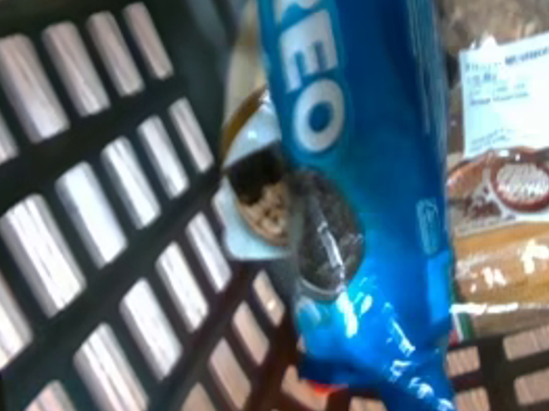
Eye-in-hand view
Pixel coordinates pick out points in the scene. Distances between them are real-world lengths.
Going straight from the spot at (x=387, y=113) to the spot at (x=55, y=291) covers 97 millimeters.
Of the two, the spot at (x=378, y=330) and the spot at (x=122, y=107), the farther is the spot at (x=122, y=107).
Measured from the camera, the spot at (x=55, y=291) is 184 millimeters away.
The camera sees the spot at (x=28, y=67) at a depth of 197 millimeters.
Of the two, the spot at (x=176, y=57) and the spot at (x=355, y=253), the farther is the spot at (x=176, y=57).
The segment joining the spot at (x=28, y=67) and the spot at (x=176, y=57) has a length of 71 millimeters.
